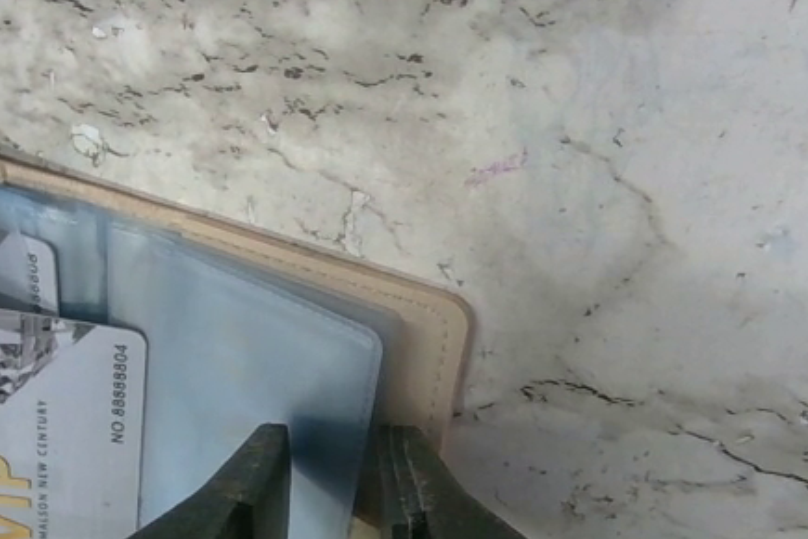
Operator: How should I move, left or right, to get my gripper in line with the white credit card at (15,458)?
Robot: Left
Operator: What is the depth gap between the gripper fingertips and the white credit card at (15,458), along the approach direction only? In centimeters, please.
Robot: 1.5 centimetres
